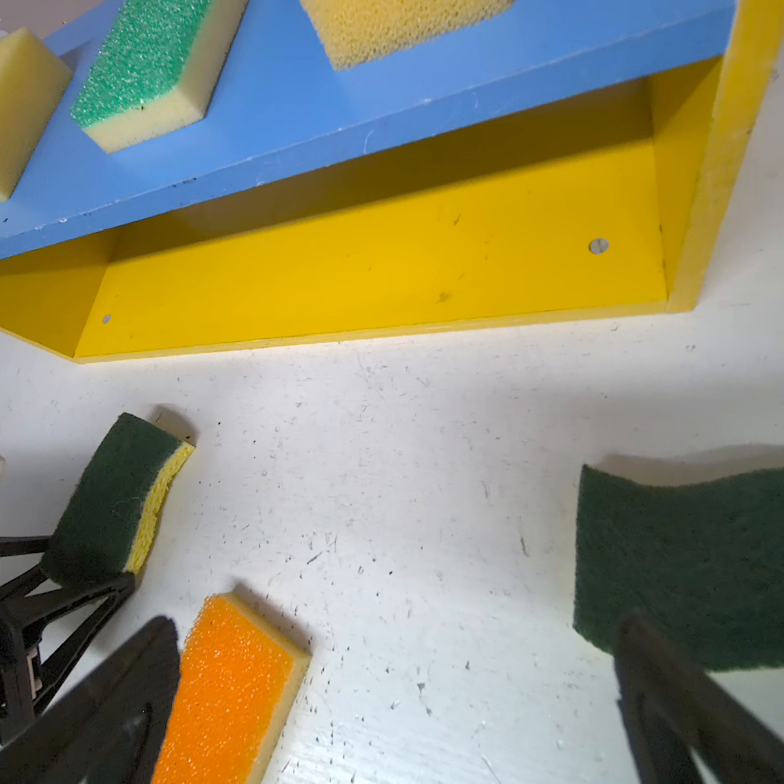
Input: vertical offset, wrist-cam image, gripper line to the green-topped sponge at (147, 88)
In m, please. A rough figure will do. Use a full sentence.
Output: From the hand camera's perspective, the green-topped sponge at (147, 88) is offset from the gripper centerline by 0.11 m up.
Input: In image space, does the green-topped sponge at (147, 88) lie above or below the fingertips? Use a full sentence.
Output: In the image, the green-topped sponge at (147, 88) is above the fingertips.
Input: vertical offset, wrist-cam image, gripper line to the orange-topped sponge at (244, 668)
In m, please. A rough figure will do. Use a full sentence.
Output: From the hand camera's perspective, the orange-topped sponge at (244, 668) is offset from the gripper centerline by 0.14 m down.
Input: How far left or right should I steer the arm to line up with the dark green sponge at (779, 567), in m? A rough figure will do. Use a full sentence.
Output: The lateral move that lines the hand up with the dark green sponge at (779, 567) is 0.14 m right.
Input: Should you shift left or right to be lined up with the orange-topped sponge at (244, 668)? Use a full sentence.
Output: To grasp the orange-topped sponge at (244, 668), the jaws have to slide left.
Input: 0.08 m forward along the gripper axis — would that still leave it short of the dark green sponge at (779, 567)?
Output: no
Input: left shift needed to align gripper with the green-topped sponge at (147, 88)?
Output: yes
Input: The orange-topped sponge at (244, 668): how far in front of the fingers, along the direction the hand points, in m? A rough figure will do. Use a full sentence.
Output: In the pointing direction, the distance still to close between the jaws and the orange-topped sponge at (244, 668) is 0.08 m.
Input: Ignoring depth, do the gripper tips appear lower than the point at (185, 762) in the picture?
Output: No.
